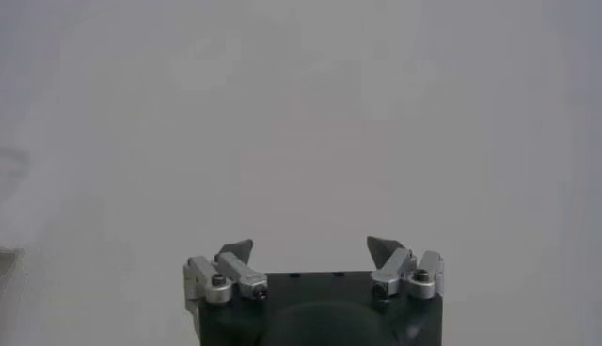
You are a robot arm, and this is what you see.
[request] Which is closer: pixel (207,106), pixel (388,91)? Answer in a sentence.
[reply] Checking pixel (207,106) against pixel (388,91), the one with less depth is pixel (388,91).
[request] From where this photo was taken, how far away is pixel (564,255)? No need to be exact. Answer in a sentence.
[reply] The camera depth at pixel (564,255) is 0.37 meters.
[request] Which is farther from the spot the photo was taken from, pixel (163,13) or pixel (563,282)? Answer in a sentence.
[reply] Checking pixel (163,13) against pixel (563,282), the farther from the camera turns out to be pixel (163,13).
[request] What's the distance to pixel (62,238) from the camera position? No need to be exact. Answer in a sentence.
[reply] Seen from the camera, pixel (62,238) lies at a depth of 0.65 meters.
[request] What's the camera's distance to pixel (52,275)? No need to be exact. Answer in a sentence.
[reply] The z-distance from the camera to pixel (52,275) is 0.63 meters.
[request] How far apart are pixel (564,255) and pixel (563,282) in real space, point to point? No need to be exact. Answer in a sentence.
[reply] The Euclidean distance from pixel (564,255) to pixel (563,282) measures 0.03 meters.
